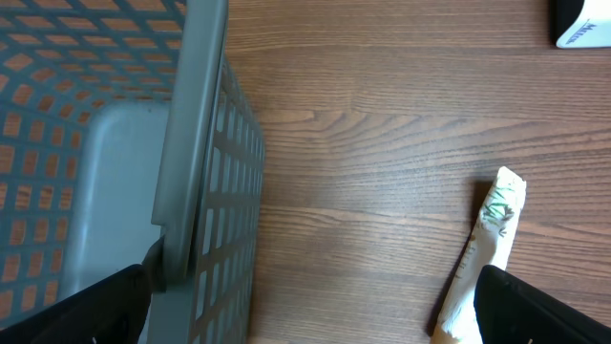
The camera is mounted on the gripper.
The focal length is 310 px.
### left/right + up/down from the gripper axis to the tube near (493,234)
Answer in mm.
right by 196 millimeters and down by 128 millimeters

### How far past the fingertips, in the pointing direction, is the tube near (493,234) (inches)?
7.6 inches

